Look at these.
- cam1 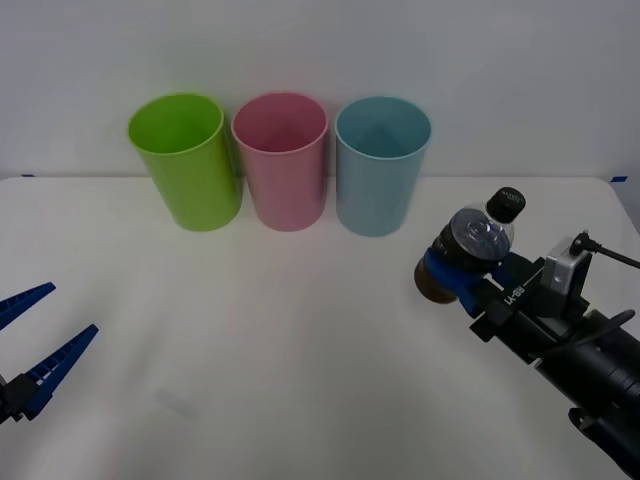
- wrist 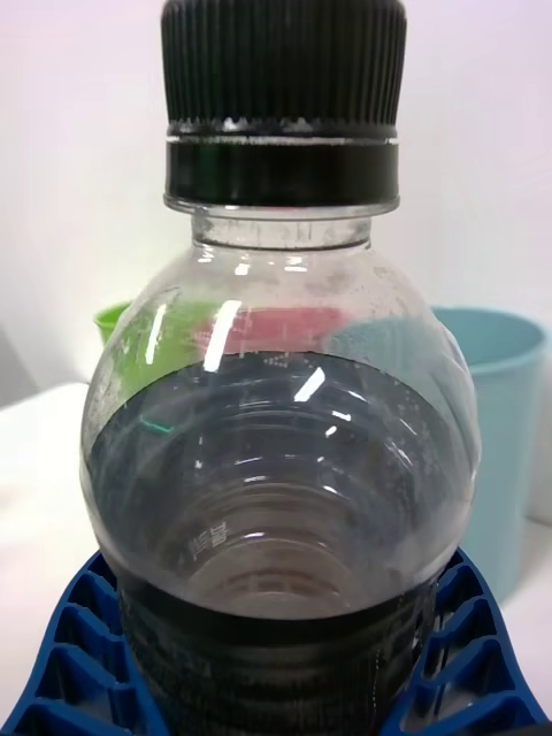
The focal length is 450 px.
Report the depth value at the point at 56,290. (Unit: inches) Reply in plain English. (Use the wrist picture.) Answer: About 35.4 inches.
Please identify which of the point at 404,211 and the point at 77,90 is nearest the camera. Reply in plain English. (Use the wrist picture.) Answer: The point at 404,211 is closer.
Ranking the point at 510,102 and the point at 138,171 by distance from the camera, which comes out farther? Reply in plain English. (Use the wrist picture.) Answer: The point at 138,171.
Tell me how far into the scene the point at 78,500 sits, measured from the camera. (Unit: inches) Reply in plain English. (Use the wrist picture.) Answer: 23.2 inches, roughly.
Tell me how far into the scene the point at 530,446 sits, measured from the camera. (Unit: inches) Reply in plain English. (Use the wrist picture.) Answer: 12.5 inches from the camera.
